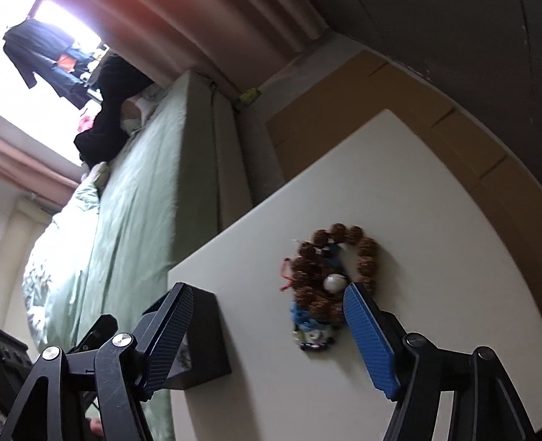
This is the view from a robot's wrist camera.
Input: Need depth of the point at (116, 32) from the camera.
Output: 1026 millimeters or so.
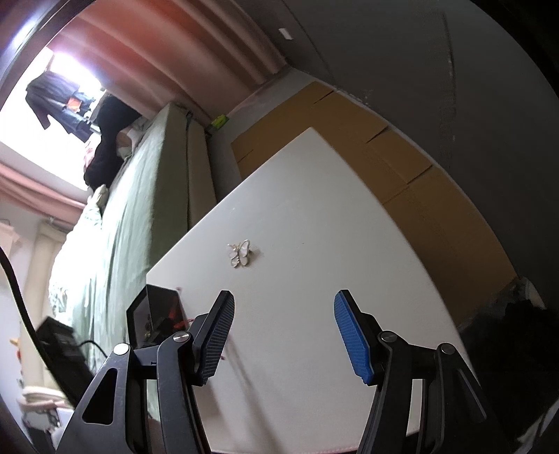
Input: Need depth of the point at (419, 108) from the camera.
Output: 432 millimeters or so.
